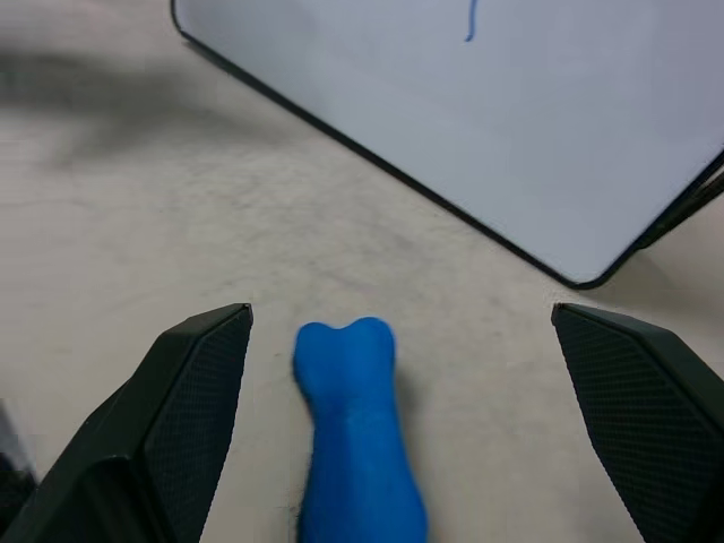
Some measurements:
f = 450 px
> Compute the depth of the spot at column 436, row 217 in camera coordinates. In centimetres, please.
25.4
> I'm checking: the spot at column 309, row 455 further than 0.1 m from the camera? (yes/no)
Yes.
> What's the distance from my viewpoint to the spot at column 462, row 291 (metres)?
0.223
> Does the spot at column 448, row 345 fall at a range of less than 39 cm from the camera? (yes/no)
Yes.
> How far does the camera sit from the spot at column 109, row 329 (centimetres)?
16.4
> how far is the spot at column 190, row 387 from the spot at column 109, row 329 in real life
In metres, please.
0.114
